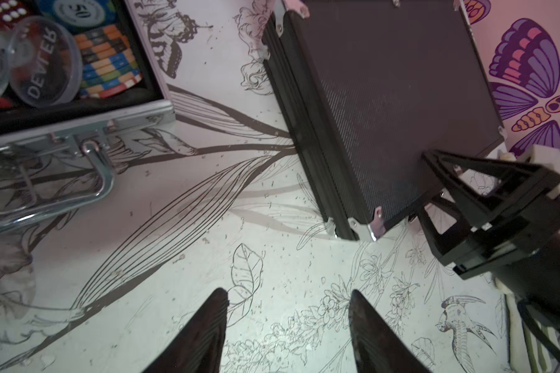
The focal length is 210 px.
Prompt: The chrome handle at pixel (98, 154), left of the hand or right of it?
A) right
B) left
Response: B) left

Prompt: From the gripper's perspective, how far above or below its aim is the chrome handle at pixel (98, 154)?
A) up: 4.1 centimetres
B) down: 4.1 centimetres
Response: A) up: 4.1 centimetres

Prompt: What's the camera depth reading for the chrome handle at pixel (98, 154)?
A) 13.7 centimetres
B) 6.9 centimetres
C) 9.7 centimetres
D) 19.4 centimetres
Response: A) 13.7 centimetres

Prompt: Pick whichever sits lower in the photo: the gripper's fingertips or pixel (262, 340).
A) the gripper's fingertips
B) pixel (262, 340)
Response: B) pixel (262, 340)

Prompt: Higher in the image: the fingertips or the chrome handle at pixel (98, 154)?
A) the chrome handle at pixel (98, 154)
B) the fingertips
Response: A) the chrome handle at pixel (98, 154)

